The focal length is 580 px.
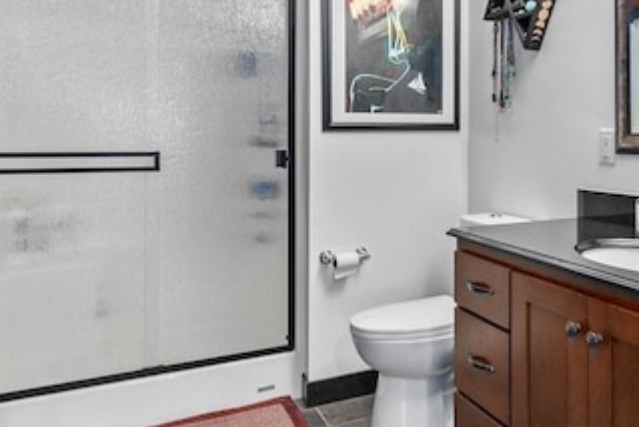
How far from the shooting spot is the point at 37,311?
245 cm

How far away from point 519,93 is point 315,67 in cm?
87

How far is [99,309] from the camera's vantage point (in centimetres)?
250

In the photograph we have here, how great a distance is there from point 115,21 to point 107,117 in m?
0.37

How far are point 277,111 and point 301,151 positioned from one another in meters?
0.21

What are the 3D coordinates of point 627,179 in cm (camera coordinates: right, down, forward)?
(100, -10, 175)

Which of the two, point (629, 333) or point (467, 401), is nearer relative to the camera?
point (629, 333)

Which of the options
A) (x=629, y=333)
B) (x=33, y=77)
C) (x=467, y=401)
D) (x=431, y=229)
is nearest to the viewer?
(x=629, y=333)

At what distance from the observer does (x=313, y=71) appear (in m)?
2.46

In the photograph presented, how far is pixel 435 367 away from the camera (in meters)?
2.12

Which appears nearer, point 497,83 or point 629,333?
point 629,333

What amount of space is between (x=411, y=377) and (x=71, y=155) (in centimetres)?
150

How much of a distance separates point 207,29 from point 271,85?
34cm

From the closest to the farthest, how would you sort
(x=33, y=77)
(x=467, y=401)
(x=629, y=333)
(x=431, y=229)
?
(x=629, y=333) → (x=467, y=401) → (x=33, y=77) → (x=431, y=229)

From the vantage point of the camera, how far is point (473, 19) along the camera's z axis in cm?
257

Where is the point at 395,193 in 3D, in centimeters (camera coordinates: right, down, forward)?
(35, -9, 264)

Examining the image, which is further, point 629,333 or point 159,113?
point 159,113

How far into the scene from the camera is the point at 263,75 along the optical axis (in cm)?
255

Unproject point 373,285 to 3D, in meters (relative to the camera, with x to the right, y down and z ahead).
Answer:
(0.25, 0.31, 2.65)

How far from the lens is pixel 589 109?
190cm

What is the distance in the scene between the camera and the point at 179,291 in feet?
8.48

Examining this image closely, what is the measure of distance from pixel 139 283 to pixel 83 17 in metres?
1.04

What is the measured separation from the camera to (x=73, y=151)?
93.9 inches
